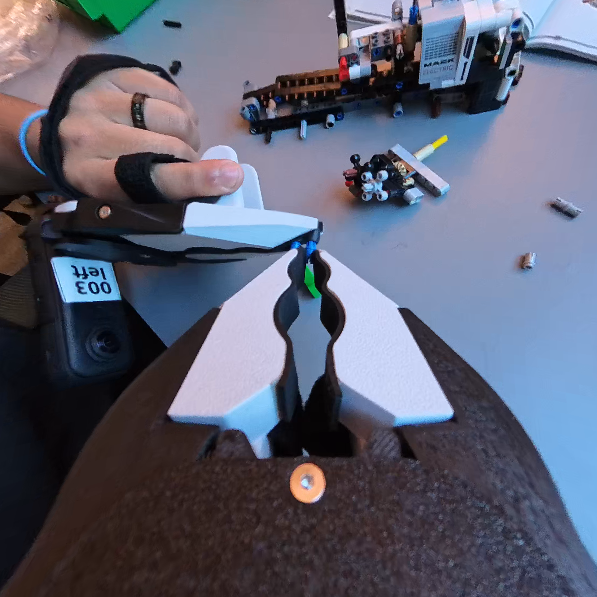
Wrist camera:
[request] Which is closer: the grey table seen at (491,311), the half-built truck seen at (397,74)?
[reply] The grey table
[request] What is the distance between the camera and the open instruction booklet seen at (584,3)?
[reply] 20.1 cm
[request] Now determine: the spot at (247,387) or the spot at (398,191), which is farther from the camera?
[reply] The spot at (398,191)
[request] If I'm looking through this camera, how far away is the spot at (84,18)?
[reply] 42.5 cm
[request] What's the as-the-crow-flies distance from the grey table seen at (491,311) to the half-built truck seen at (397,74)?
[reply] 18.1 cm
